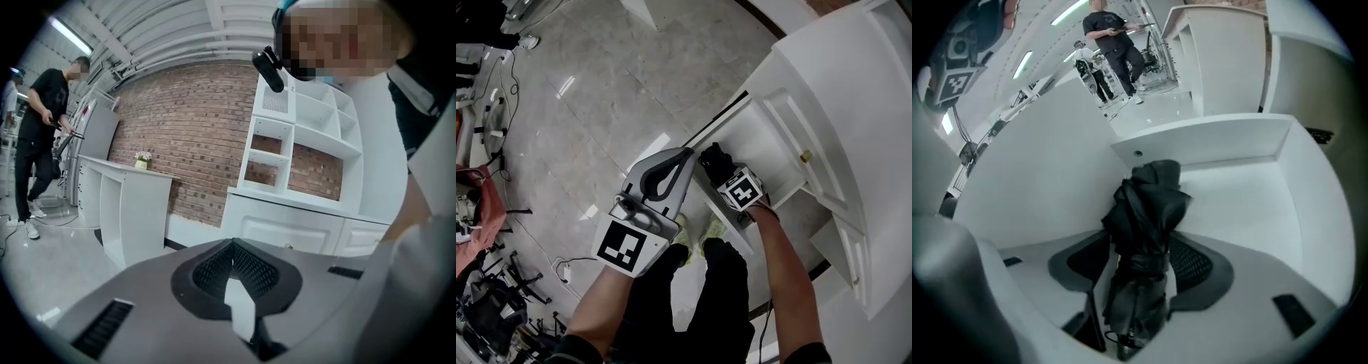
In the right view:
> Need depth of the spot at 1212,95 from the camera. Tell me briefly.
Roughly 1.6 ft.
> How long would a straight line from the spot at 1220,107 to the spot at 1189,94 be? Tell me briefly.
Straight line: 2.1 ft.
> Tell me how far into the scene the spot at 1117,111 sits, measured from the camera. Tell me briefly.
4.6 ft.
> Work out how far the spot at 1220,107 is from the camera's viewpoint. Tell me briefly.
1.8 ft, roughly.
> Let me know whether the spot at 1121,104 is farther from the camera than 3 ft. Answer yes or no.
Yes.
> how far away is the spot at 1189,94 from the camera in this shot
Tell me briefly.
Somewhere near 3.2 ft.
> Which one is more in the foreground, the spot at 1156,84 or the spot at 1113,94? Answer in a sentence.
The spot at 1156,84 sits closer.
